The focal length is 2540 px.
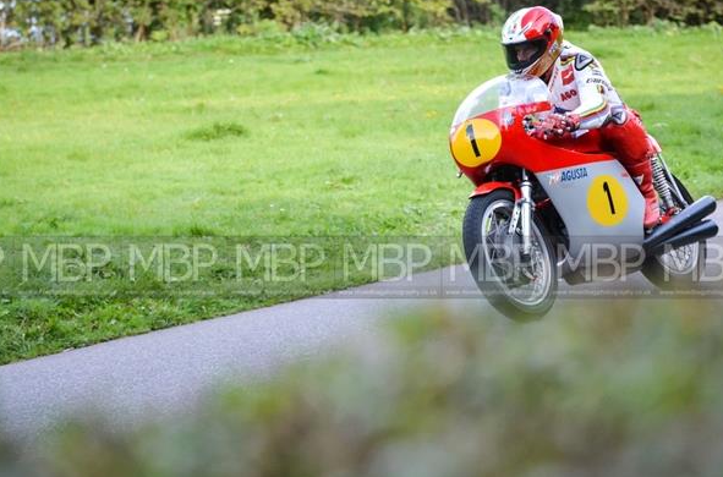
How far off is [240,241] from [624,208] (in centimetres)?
600

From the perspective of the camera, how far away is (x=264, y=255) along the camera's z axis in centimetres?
1777

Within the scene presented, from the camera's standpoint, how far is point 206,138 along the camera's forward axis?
2817 centimetres

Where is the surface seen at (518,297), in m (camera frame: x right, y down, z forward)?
(0.75, 0.28, 12.12)

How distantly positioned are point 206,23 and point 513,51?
105ft

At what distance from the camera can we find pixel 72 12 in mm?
42346

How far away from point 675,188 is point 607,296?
808 cm

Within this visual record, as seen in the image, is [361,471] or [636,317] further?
[636,317]

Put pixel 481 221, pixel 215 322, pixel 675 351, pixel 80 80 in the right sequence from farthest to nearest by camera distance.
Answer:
1. pixel 80 80
2. pixel 215 322
3. pixel 481 221
4. pixel 675 351

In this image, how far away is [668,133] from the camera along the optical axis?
27.3 meters

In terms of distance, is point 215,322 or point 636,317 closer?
point 636,317

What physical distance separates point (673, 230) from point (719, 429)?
9480 millimetres

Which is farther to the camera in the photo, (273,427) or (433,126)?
(433,126)

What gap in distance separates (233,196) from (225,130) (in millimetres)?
6177

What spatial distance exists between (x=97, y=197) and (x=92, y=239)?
381 cm

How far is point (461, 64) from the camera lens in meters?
39.0

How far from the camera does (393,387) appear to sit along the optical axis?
4.54 metres

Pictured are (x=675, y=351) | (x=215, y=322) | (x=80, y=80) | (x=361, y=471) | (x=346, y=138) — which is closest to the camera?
(x=361, y=471)

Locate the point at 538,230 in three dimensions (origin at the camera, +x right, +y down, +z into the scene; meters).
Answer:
(0.88, -0.04, 12.62)

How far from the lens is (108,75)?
37.3m

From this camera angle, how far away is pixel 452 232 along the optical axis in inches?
767

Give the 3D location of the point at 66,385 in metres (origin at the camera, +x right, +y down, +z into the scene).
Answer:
(-1.40, 0.70, 12.05)

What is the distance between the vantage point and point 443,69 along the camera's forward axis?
38176mm
